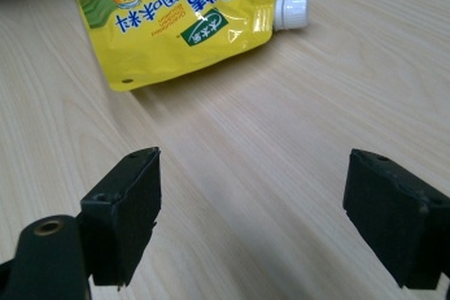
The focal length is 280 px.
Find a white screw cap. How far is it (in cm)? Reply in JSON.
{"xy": [291, 5], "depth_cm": 19.3}
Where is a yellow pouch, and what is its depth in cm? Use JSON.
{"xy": [165, 30], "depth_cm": 21.2}
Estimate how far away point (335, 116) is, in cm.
16.2
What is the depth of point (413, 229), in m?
0.066
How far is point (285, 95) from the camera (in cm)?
17.6
